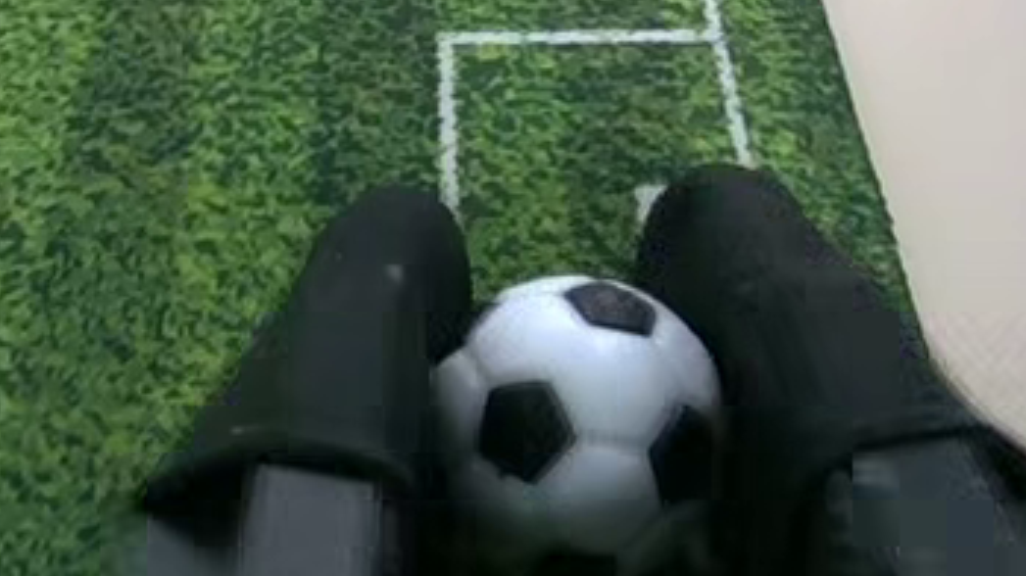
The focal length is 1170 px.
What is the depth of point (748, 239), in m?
0.081
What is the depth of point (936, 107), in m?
0.121
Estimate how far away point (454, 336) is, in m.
0.085
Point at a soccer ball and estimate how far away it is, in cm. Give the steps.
Location: (577, 427)
Endpoints: (559, 554), (594, 277)
Apparent size = sqrt((594 - 559)**2 + (554 - 277)**2) = 279 px
Actual size ~ 1.9 cm
Depth = focal length * actual size / apparent size = 1170 * 1.9 / 279 = 8.0 cm
